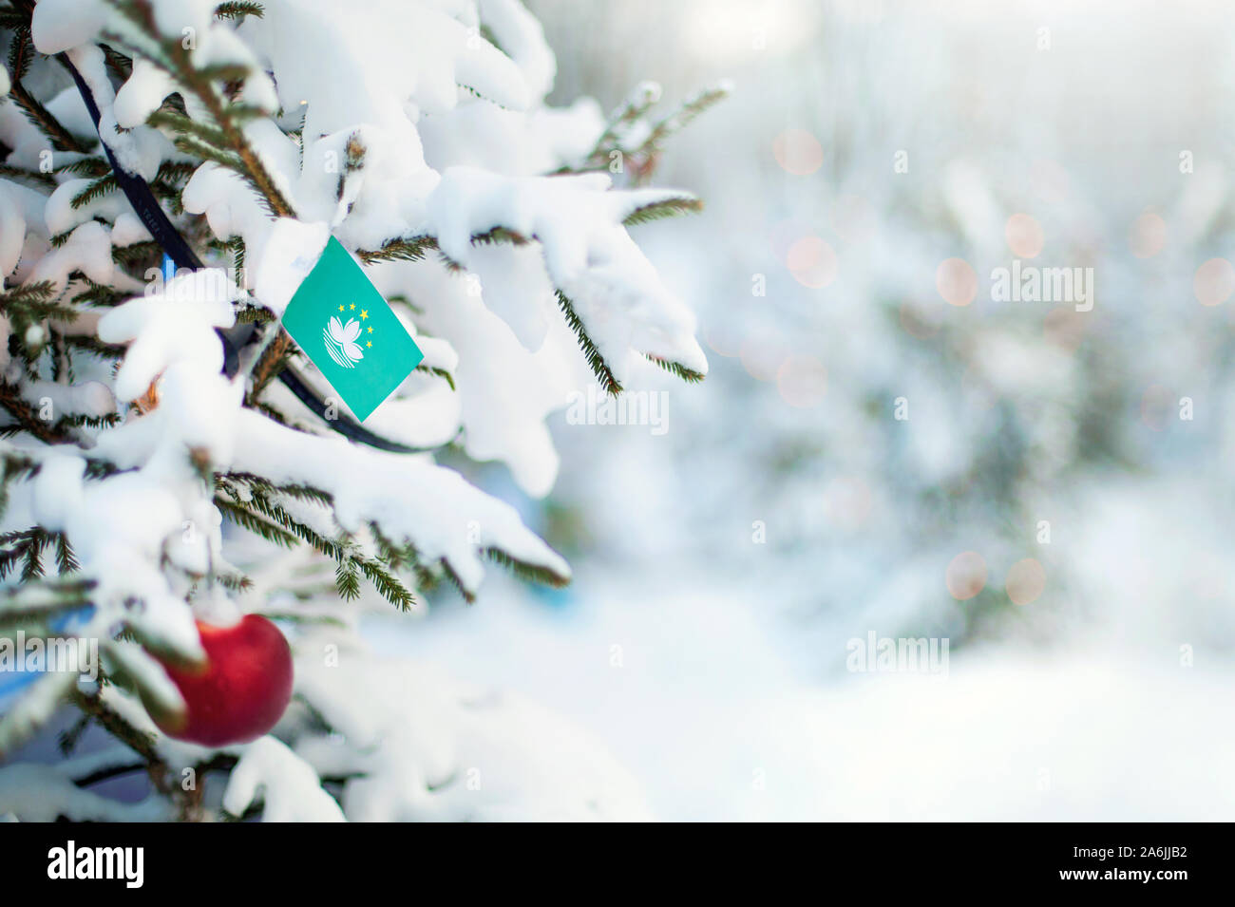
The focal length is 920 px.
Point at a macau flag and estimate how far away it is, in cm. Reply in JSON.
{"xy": [350, 330], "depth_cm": 45.6}
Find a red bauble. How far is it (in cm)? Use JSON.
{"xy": [234, 685], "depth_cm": 48.9}
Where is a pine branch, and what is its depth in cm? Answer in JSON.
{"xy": [588, 347], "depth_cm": 45.4}
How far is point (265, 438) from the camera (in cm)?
47.7
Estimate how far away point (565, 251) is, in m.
0.417
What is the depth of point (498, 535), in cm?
45.3
